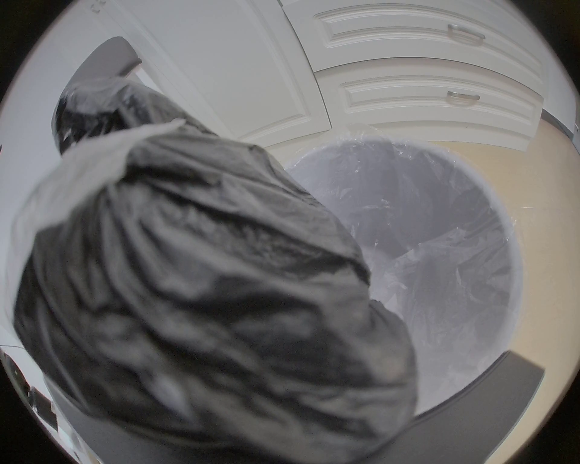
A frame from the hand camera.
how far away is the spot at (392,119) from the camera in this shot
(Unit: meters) 0.33 m
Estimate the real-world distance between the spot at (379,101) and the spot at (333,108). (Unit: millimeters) 130 mm
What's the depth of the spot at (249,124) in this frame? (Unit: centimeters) 45 cm
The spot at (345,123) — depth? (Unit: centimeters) 39 cm
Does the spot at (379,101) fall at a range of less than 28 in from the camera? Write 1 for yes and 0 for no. 1
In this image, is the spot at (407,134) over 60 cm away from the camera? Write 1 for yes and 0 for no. 0
